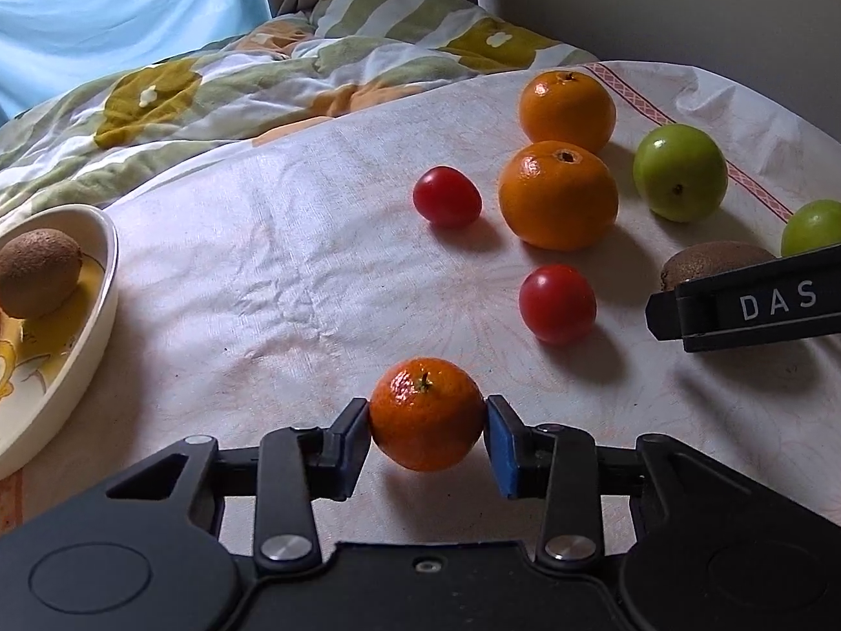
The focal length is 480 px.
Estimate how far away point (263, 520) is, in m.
0.069
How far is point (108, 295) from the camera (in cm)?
19.0
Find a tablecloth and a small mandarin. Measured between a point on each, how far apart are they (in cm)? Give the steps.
Tablecloth: pixel (281, 266), depth ≈ 23.9 cm
Small mandarin: pixel (427, 412), depth ≈ 13.3 cm
Gap in the image plane ≈ 8.9 cm
Depth gap = 23.9 - 13.3 = 10.6 cm
Distance = √(gap in the image plane² + depth gap²) = √(8.9² + 10.6²) = 13.8 cm
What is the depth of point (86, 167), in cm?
69.4
